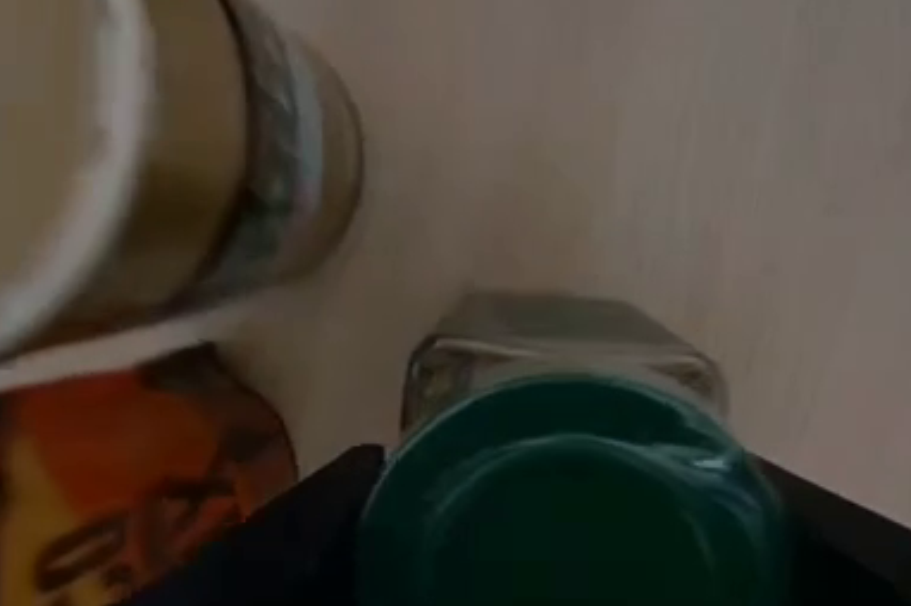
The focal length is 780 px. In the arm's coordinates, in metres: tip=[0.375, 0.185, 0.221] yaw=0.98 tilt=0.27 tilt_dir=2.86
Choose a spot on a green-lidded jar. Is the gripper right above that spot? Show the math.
Green-lidded jar: at (571, 559)
Where the gripper would land: (551, 482)
Offset right in the picture ≈ 0.002 m
Offset up in the picture ≈ 0.000 m
Picture right, in the arm's axes = (cos(yaw), sin(yaw)) = (cos(0.98), sin(0.98)) = (0.557, 0.830)
Picture up, in the arm's axes = (-sin(yaw), cos(yaw)) = (-0.830, 0.557)
Move = offset right * picture right + offset up * picture up = 0.002 * (0.557, 0.830) + 0.000 * (-0.830, 0.557) = (0.001, 0.002) m
New position = tip + move = (0.375, 0.185) + (0.001, 0.002) = (0.376, 0.187) m
Distance to move = sqrt(0.001^2 + 0.002^2) = 0.002 m
Lined up (within 0.02 m)? 0.002 < 0.02, so yes
